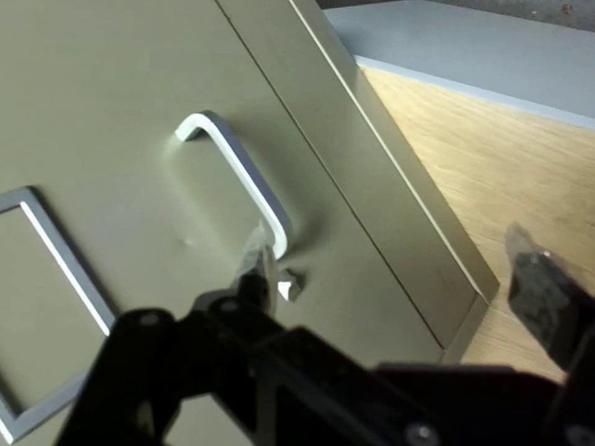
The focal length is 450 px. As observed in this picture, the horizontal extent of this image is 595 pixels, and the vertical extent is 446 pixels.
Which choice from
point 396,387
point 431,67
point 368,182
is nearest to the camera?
point 396,387

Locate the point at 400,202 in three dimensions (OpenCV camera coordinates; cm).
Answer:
(8.8, -1.8, 39.1)

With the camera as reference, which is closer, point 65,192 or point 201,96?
point 65,192

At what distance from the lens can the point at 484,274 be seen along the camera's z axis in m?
0.42

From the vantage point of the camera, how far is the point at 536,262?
0.478 ft

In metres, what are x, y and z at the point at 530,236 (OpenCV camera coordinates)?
(0.205, 0.012, 0.401)

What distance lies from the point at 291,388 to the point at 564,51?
2.642ft

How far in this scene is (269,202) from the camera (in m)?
0.26

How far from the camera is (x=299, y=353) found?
0.302 ft

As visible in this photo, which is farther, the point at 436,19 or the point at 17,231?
the point at 436,19

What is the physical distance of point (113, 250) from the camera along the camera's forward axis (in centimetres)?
22.6

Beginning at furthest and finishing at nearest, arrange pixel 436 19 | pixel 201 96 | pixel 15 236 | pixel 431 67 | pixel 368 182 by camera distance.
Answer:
pixel 436 19 → pixel 431 67 → pixel 368 182 → pixel 201 96 → pixel 15 236

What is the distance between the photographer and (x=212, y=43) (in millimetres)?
327

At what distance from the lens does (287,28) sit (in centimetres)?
39.3

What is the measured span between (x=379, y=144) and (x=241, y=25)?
15.3 centimetres

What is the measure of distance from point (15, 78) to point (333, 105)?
0.770 ft

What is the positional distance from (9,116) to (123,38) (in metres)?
0.09

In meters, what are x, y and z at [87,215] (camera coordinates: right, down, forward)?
(-0.104, -0.004, 0.225)

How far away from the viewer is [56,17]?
0.26 m

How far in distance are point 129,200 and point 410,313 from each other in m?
0.22

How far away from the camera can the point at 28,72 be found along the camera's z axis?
0.774 ft

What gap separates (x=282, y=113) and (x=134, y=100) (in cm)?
11.3

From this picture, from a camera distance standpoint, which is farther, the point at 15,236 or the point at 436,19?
the point at 436,19
